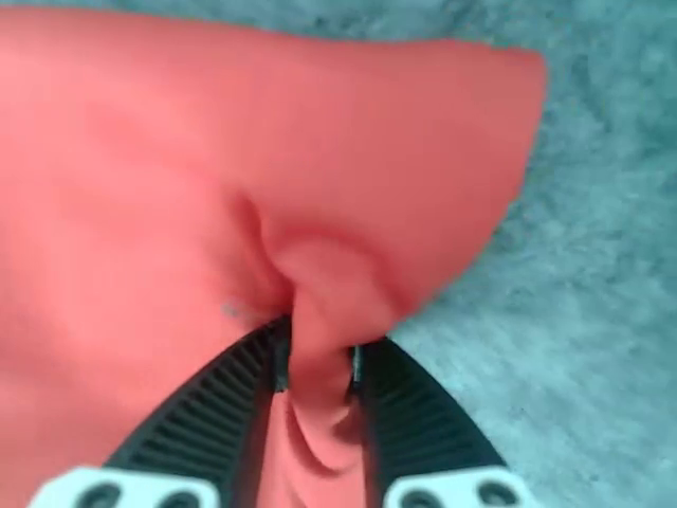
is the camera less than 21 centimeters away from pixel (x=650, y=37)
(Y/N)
Y
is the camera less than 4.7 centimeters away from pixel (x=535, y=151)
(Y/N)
N
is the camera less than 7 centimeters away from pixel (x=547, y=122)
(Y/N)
N
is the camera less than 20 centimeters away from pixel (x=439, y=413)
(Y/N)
Y
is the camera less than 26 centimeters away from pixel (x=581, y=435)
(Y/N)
Y
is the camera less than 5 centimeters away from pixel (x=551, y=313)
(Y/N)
N
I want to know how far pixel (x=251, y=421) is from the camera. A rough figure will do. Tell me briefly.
9 centimeters from the camera.
